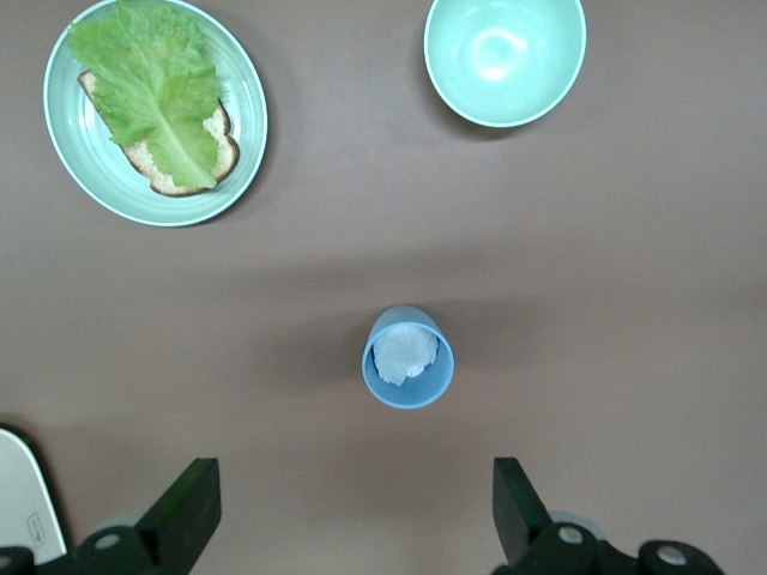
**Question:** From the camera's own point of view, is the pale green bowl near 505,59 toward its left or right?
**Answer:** Right

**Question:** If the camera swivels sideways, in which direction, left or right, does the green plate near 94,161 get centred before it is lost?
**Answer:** Left

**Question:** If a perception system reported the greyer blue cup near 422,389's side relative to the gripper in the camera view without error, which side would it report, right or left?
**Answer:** Right

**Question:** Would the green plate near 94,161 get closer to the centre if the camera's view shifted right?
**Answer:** No

